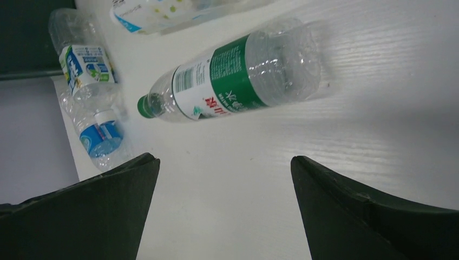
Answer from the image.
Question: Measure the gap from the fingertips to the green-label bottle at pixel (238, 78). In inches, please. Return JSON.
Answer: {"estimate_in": 2.5}

